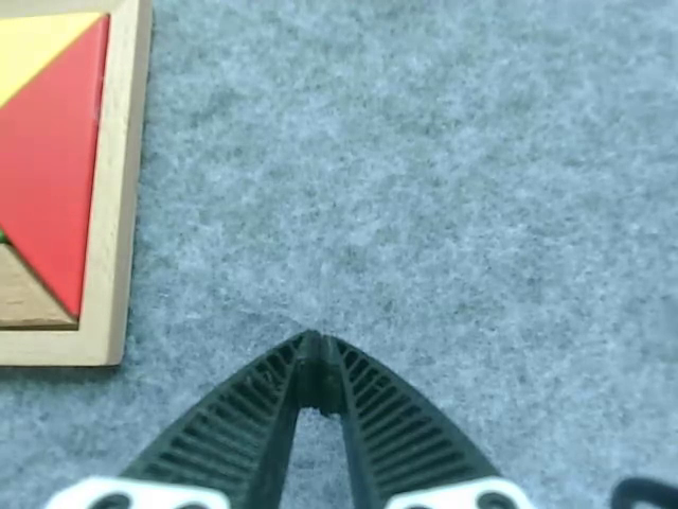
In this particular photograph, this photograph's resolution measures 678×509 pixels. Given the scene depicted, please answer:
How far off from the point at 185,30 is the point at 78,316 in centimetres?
9.9

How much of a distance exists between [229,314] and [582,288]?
4.08 inches

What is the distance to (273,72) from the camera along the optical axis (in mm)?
157

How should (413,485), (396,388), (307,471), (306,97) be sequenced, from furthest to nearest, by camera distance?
1. (306,97)
2. (307,471)
3. (396,388)
4. (413,485)

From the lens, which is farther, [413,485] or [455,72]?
[455,72]

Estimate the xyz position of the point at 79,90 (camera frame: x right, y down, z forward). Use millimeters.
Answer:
(-85, -51, 150)

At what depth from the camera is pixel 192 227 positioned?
0.491ft

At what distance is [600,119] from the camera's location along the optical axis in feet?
0.477

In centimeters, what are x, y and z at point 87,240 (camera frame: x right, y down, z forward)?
(-7.8, -0.4, 14.2)

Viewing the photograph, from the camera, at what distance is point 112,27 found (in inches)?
6.08

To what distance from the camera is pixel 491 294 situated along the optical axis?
0.140 metres

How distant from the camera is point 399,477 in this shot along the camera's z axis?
0.268 ft

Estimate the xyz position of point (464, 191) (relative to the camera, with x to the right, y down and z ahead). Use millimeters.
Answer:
(34, -19, 145)

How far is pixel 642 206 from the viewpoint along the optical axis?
0.461ft

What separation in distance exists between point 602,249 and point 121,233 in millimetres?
142

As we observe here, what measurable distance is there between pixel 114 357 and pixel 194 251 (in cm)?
3.8

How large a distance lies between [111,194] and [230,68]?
2.20 inches

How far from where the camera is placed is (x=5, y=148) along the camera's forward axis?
148 millimetres

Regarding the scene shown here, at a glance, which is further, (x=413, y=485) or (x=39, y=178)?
(x=39, y=178)

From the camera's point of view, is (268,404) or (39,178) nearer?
(268,404)

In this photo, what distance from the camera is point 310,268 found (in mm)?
145

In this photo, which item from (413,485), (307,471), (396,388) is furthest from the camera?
(307,471)

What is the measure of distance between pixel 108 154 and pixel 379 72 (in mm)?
88
